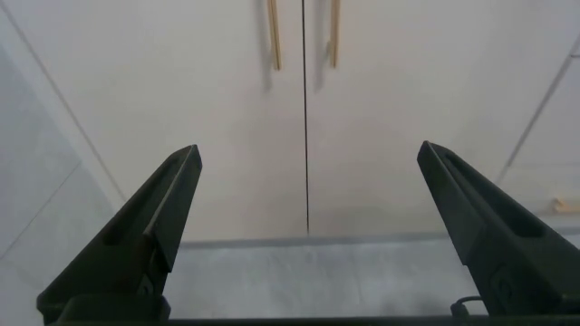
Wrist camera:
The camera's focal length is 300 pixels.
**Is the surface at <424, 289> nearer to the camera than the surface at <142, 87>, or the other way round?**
The surface at <142, 87>.

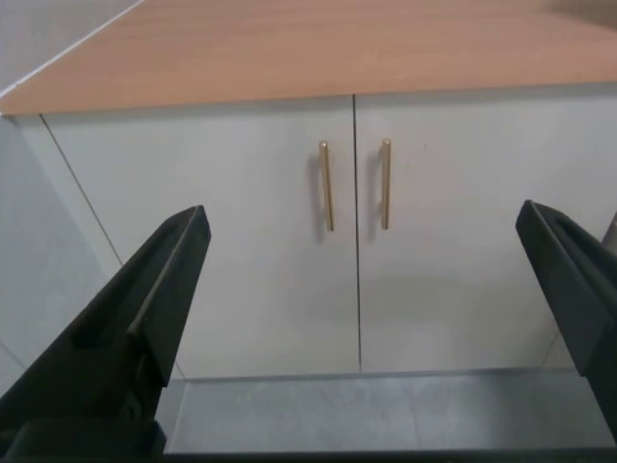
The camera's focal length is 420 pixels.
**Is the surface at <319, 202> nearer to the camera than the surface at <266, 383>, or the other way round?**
The surface at <319, 202>.

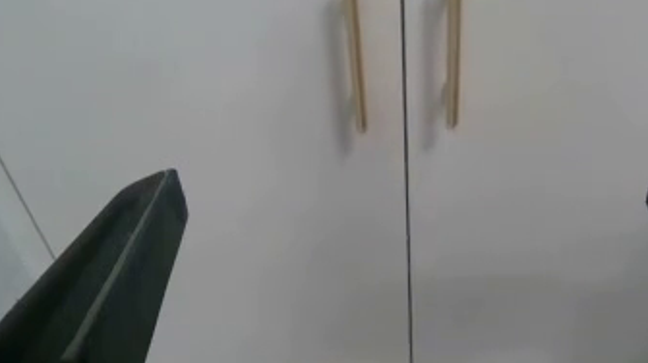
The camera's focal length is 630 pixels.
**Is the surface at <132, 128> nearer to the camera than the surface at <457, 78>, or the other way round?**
The surface at <457, 78>.

